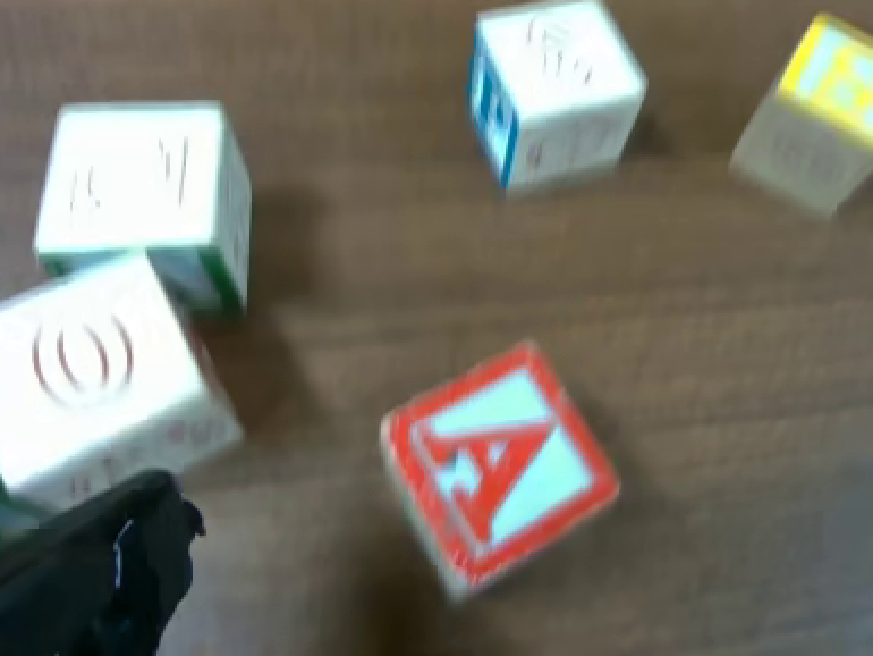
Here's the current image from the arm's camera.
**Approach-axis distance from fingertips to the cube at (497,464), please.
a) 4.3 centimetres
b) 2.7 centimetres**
b

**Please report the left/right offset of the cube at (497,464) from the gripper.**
0.8 centimetres to the left

